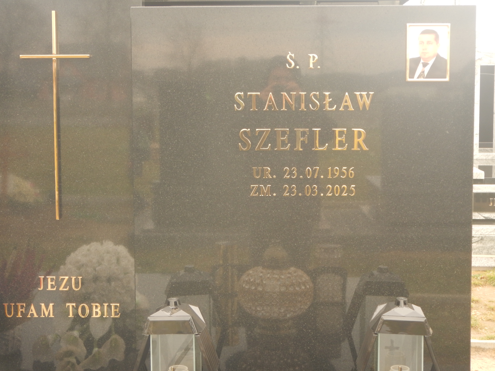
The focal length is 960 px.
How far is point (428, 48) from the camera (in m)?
2.639
